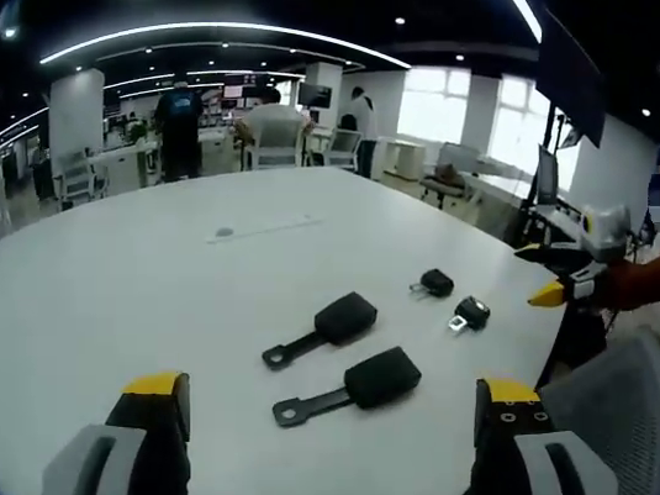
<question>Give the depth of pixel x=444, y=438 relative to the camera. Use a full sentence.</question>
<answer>Pixel x=444, y=438 has a depth from the camera of 0.197 meters.</answer>
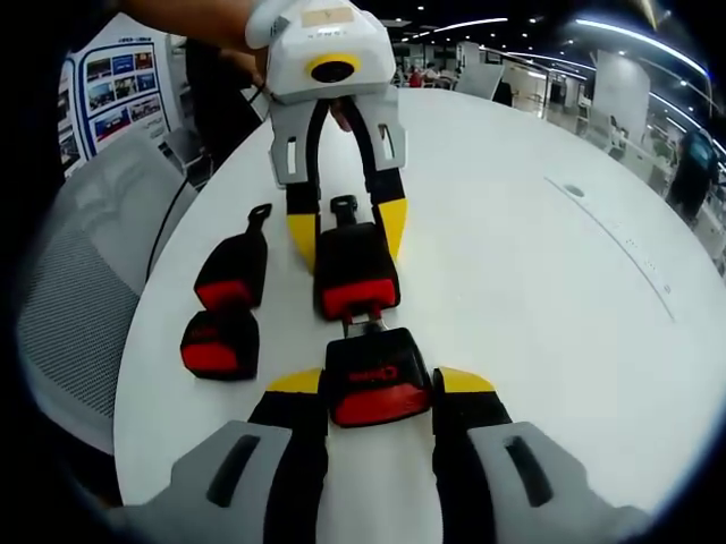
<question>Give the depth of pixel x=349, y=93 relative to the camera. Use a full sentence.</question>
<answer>Pixel x=349, y=93 has a depth from the camera of 0.128 meters.</answer>
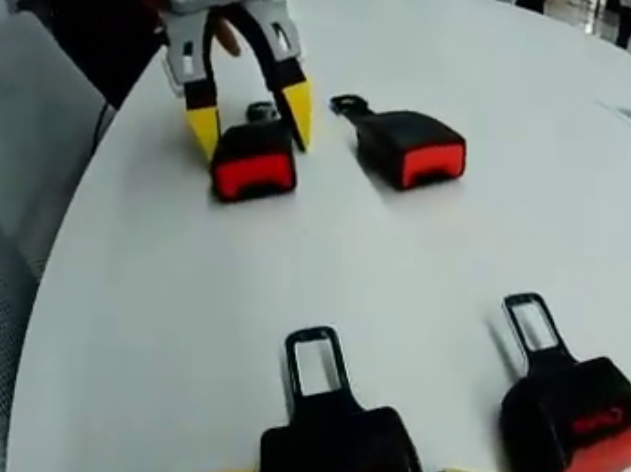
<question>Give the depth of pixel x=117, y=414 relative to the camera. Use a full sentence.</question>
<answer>Pixel x=117, y=414 has a depth from the camera of 0.137 meters.</answer>
